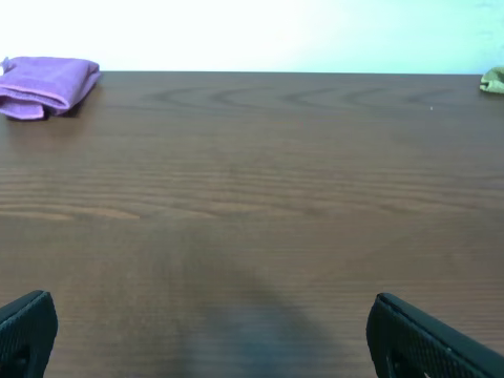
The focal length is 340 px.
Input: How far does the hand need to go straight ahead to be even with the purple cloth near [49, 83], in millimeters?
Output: 386 millimeters
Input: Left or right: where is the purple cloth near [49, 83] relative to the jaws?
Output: left
